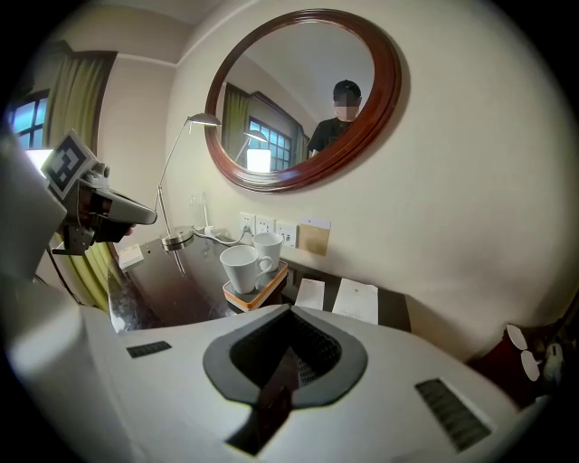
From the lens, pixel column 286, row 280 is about 40.6 cm away.
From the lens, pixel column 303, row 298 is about 34.0 cm away.
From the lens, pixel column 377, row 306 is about 30.6 cm away.
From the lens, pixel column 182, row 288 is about 32.7 cm away.
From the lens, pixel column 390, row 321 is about 25.7 cm away.
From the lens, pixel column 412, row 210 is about 28.1 cm away.
